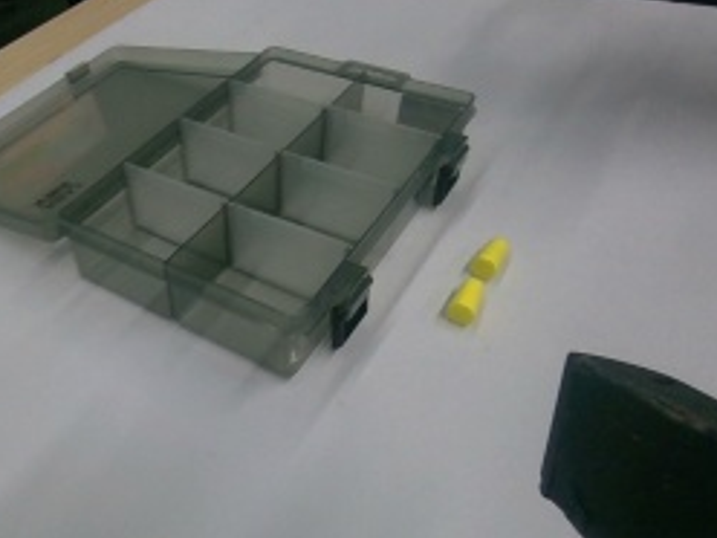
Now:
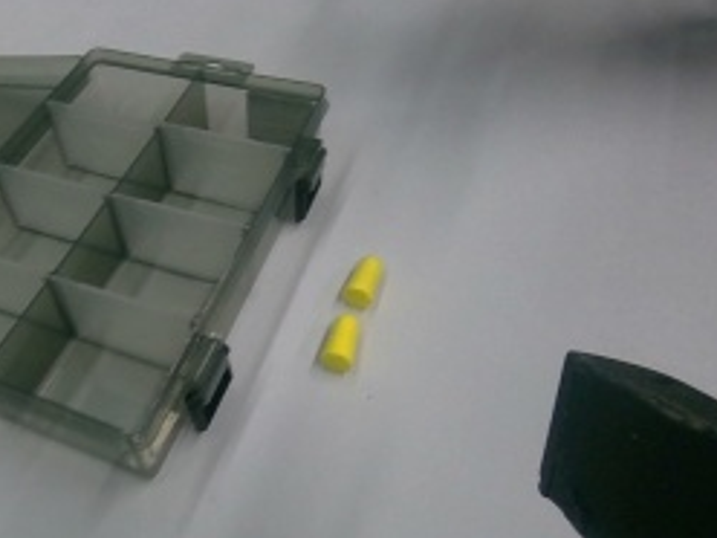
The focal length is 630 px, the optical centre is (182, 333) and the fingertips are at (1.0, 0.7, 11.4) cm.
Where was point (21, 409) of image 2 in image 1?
[191, 300]
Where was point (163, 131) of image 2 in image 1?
[329, 112]
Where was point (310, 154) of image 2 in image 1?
[456, 146]
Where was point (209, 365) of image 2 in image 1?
[353, 290]
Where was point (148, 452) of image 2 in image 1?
[295, 351]
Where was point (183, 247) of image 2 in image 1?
[332, 208]
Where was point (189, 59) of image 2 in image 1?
[353, 64]
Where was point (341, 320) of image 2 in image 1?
[468, 284]
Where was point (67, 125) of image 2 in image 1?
[244, 102]
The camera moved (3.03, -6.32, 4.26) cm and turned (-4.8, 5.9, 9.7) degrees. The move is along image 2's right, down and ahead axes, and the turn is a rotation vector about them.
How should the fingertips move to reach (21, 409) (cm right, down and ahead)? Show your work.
Same point in image 1: (191, 300)
Lens distortion: small
With the camera's turn undone = (191, 300) rotated by (4.8, -5.9, -9.7) degrees = (116, 251)
Disparity in y = 251 - 409 = -158 px
Pixels from centre = 251 - 333 = -82 px
Depth = (focal length × move down - pixels from centre × move ahead) / disparity = (630 × (-6.32) - (-82) × 4.26) / (-158) = (-3981.6 - (-349.32)) / (-158) = -3632.28 / (-158) = 23.0 cm
Right of the camera = (x - centre x) × depth / focal length = (21 - 182) × 23.0 / 630 = -5.9 cm
Down from the camera = (y - centre y) × depth / focal length = (409 - 333) × 23.0 / 630 = 2.8 cm
Offset = (right, down, depth) - fingertips = (-5.9, 2.8, 23.0) - (1.0, 0.7, 11.4) = (-6.9, 2.1, 11.6) cm
If I closed now, would that point be between the fingertips? no
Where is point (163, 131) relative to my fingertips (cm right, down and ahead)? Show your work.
Same point in image 1: (329, 112)
Lens distortion: small
With the camera's turn undone = (329, 112) rotated by (4.8, -5.9, -9.7) degrees = (222, 38)
Disparity in y = 38 - 131 = -93 px
Pixels from centre = 38 - 333 = -295 px
Depth = (focal length × move down - pixels from centre × move ahead) / disparity = (630 × (-6.32) - (-295) × 4.26) / (-93) = (-3981.6 - (-1256.7)) / (-93) = -2724.9 / (-93) = 29.3 cm
Right of the camera = (x - centre x) × depth / focal length = (163 - 182) × 29.3 / 630 = -0.9 cm
Down from the camera = (y - centre y) × depth / focal length = (131 - 333) × 29.3 / 630 = -9.4 cm
Offset = (right, down, depth) - fingertips = (-0.9, -9.4, 29.3) - (1.0, 0.7, 11.4) = (-1.9, -10.1, 17.9) cm
If I closed now, would that point be between the fingertips? no
